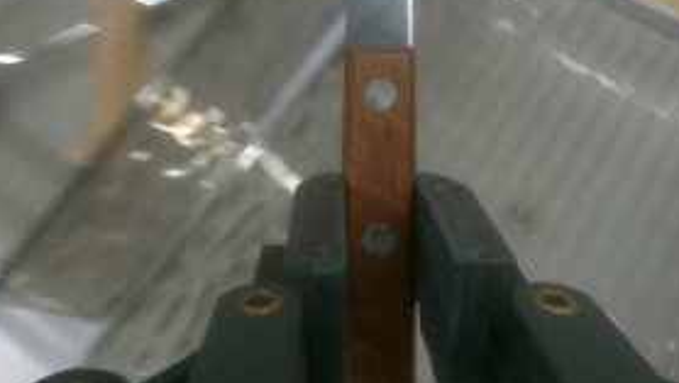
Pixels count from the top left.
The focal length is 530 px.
what depth is pixel column 8, row 76 at
Measure in meters. Use a full sentence. Pixel column 8, row 76 sits 0.245 m from the camera.
what depth is pixel column 260, row 96 at
Measure in meters. Use a full sentence. Pixel column 260, row 96 sits 0.220 m from the camera.
what depth is pixel column 362, row 40 at
Measure in meters. Use a full sentence. Pixel column 362, row 40 sits 0.086 m from the camera.
what depth is pixel column 199, row 106 at
Measure in meters. Use a full sentence. Pixel column 199, row 106 sits 0.186 m from the camera.
what depth is pixel column 72, row 352 at
Measure in meters. Use a full sentence. Pixel column 72, row 352 sits 0.205 m from the camera.
